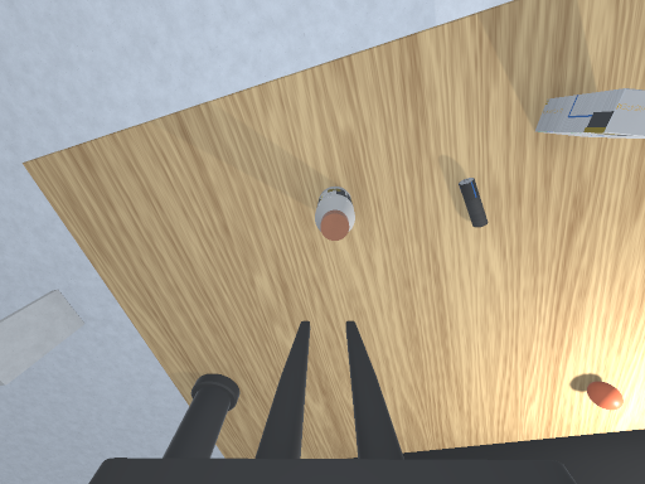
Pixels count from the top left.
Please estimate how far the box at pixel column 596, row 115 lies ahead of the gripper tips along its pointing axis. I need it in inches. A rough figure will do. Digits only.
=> 7
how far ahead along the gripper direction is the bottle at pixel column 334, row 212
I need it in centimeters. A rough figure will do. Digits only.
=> 16
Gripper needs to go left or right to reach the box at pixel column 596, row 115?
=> right
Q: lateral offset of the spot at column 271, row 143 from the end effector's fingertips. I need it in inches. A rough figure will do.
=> left: 3
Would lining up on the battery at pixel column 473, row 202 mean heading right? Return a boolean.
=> true
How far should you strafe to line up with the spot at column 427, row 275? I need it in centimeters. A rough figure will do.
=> right: 15
